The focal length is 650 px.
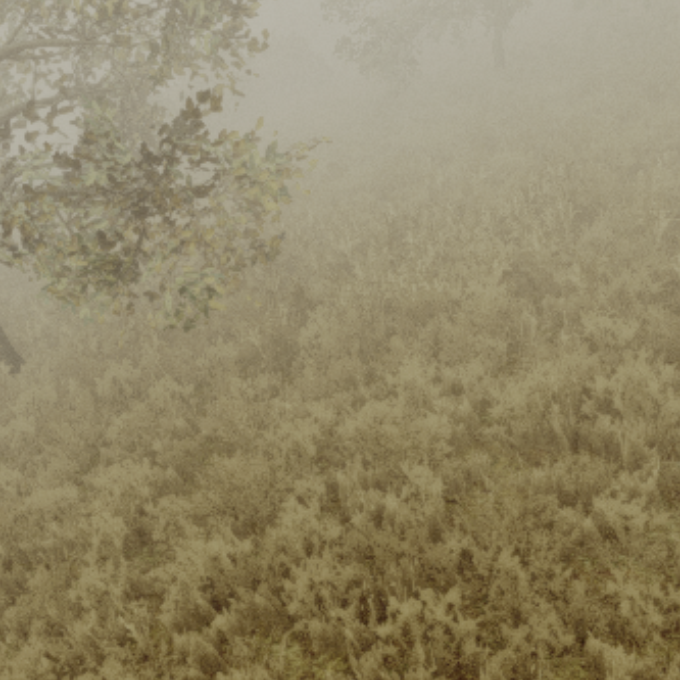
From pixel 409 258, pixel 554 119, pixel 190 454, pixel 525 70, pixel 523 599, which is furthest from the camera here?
pixel 525 70

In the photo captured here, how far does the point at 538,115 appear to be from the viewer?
13.8 m

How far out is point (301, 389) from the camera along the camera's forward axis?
7.07 metres

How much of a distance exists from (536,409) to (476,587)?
6.58 feet

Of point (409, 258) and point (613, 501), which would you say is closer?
point (613, 501)

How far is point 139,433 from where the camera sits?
6810 millimetres

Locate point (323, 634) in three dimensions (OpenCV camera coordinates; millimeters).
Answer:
(-114, 1980, 4259)

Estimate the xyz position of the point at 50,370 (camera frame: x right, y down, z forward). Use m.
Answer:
(-4.69, 0.49, 9.91)

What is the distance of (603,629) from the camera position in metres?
3.91

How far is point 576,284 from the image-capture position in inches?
286

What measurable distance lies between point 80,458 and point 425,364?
3954 mm

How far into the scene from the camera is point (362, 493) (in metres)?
5.30

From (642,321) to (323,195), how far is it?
25.4 feet

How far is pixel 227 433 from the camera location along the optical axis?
621 centimetres

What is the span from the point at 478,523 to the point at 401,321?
3.57 metres

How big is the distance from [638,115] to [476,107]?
3828 millimetres

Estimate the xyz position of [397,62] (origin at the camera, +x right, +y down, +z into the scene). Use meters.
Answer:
(1.43, -7.93, 20.66)

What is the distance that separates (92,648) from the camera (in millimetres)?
4419

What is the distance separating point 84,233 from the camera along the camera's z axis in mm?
7864

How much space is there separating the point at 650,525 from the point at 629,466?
0.81 meters

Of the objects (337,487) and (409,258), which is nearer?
(337,487)

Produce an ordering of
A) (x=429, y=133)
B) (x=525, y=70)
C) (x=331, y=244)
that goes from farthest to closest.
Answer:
1. (x=525, y=70)
2. (x=429, y=133)
3. (x=331, y=244)

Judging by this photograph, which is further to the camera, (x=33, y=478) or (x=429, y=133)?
(x=429, y=133)
